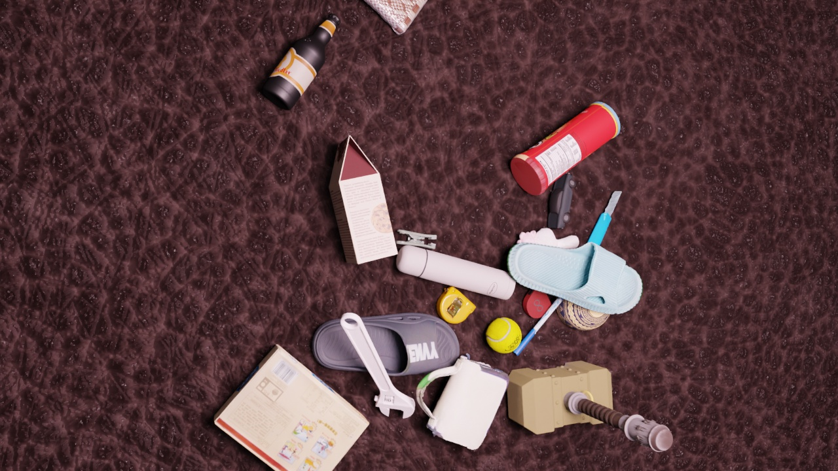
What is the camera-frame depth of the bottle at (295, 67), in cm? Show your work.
Edge pixels: (336, 16), (272, 102)
True size across the line of sight ~ 18.1 cm
Size in the image = sqrt((336 - 272)**2 + (102 - 16)**2) = 107 px
Focal length ~ 600 px
Depth = focal length * true size / size in the image = 600 * 18.1 / 107 = 101.5 cm
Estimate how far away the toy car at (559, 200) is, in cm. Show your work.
Edge pixels: (567, 172), (557, 229)
True size across the line of sight ~ 11.2 cm
Size in the image = sqrt((567 - 557)**2 + (229 - 172)**2) = 58 px
Depth = focal length * true size / size in the image = 600 * 11.2 / 58 = 115.9 cm
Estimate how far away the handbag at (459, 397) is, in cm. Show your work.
Edge pixels: (478, 361), (443, 439)
True size across the line of sight ~ 15.3 cm
Size in the image = sqrt((478 - 443)**2 + (439 - 361)**2) = 85 px
Depth = focal length * true size / size in the image = 600 * 15.3 / 85 = 108.0 cm
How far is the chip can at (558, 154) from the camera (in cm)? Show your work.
Edge pixels: (516, 182), (617, 115)
True size across the line of sight ~ 23.3 cm
Size in the image = sqrt((617 - 516)**2 + (182 - 115)**2) = 121 px
Depth = focal length * true size / size in the image = 600 * 23.3 / 121 = 115.5 cm
